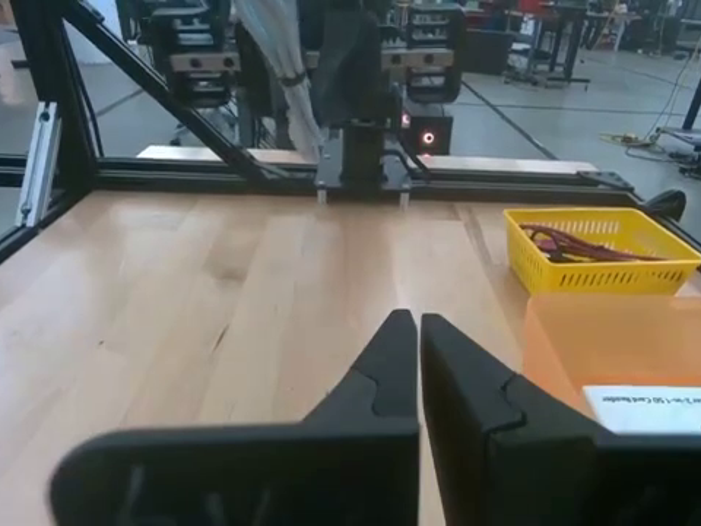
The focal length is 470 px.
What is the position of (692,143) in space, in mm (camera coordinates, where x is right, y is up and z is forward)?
(2653, 923, 3467)

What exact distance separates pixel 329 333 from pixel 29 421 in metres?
0.201

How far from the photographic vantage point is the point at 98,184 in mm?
620

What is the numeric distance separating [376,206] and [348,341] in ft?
0.868

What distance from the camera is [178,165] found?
2.131 feet

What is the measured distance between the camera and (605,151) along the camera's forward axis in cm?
339.8

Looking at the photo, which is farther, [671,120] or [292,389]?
[671,120]

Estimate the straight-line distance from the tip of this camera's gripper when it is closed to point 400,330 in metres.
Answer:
0.020

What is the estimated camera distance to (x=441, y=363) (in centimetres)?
8.2

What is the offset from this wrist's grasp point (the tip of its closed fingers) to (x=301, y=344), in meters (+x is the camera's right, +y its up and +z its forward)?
(-0.056, -0.045, 0.267)

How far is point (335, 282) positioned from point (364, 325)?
6.9 centimetres

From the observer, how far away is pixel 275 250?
50.0 centimetres

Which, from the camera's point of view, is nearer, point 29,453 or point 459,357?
point 459,357

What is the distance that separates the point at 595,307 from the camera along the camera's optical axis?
325 mm

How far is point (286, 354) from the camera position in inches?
14.34

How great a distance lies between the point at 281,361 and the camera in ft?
1.174

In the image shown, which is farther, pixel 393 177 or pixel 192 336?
pixel 393 177

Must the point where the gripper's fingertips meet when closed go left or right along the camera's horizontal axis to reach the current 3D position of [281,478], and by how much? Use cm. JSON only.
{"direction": "left", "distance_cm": 2.4}

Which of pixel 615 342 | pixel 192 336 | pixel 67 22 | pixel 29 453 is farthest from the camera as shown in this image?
pixel 67 22

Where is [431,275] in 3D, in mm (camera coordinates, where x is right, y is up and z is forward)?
(81, -12, 467)

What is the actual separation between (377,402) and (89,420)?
1.004ft

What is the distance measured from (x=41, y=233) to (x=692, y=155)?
4224 millimetres

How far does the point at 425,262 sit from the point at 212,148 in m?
0.301

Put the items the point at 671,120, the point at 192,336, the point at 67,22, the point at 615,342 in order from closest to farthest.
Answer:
the point at 615,342 < the point at 192,336 < the point at 67,22 < the point at 671,120

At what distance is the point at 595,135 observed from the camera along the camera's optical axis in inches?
148.09

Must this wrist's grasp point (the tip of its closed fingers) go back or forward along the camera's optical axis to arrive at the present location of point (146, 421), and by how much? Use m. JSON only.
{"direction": "forward", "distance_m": 0.200}

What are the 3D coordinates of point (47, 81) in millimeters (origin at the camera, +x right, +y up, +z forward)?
(-336, 203, 554)
